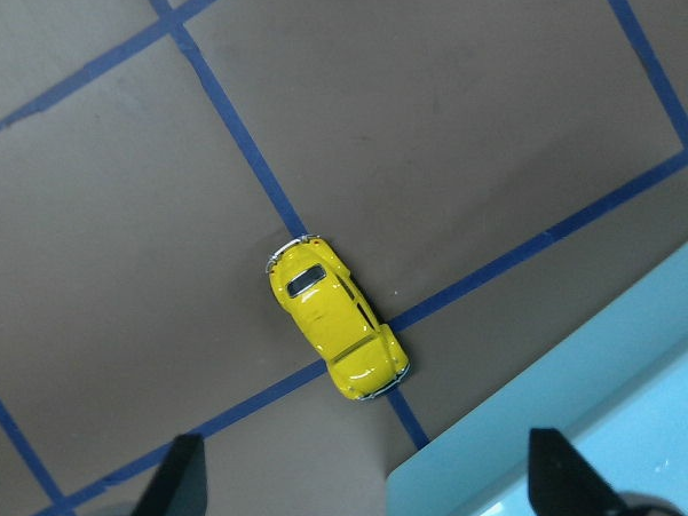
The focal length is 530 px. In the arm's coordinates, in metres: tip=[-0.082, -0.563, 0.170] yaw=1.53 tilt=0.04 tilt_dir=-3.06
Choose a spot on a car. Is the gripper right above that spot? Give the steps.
Car: pixel (313, 285)
Where the gripper would land: (346, 331)
Error right in the picture ≈ -0.019 m
Error up in the picture ≈ 0.026 m
Picture right, in the arm's axes = (cos(yaw), sin(yaw)) = (cos(1.53), sin(1.53)) = (0.041, 0.999)
Picture up, in the arm's axes = (-sin(yaw), cos(yaw)) = (-0.999, 0.041)
Move = error right × picture right + error up × picture up = -0.019 × (0.041, 0.999) + 0.026 × (-0.999, 0.041) = (-0.027, -0.018) m
Target = tip + move = (-0.082, -0.563) + (-0.027, -0.018) = (-0.109, -0.581) m
Length of the move = √((-0.027)² + (-0.018)²) = 0.032 m
Lined up (within 0.02 m)? 0.032 ≥ 0.02, so no
